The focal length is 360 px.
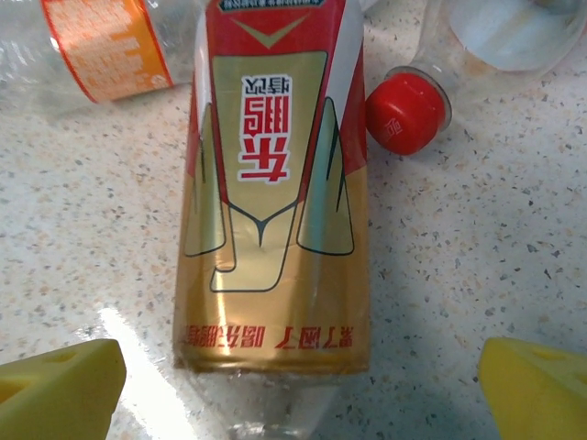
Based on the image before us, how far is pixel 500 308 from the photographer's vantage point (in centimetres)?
14.9

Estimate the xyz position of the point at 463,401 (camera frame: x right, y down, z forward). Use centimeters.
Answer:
(6.7, 7.0, 14.0)

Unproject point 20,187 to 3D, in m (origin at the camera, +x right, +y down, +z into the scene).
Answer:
(-0.147, -0.019, 0.190)

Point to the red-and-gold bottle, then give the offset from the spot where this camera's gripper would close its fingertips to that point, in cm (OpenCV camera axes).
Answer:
(275, 211), offset (-0.7, -3.8, 1.0)

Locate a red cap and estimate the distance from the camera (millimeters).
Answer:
[406,112], 132 millimeters

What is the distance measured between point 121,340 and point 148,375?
0.020 m

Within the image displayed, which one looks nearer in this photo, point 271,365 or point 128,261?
point 271,365

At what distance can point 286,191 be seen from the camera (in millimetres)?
104

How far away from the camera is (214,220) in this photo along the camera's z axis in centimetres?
10.5

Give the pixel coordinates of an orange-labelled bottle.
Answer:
(101, 46)

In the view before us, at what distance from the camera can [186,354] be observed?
0.100m

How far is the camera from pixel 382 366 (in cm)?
14.7

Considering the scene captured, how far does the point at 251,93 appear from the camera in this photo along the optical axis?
0.115 meters

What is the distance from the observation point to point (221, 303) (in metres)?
0.097

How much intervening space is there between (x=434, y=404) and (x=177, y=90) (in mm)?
198

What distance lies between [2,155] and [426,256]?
23.0 cm

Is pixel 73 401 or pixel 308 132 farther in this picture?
pixel 308 132

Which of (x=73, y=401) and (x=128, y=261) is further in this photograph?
(x=128, y=261)

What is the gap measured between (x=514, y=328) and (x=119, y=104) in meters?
0.225

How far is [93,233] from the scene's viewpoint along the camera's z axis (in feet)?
0.583
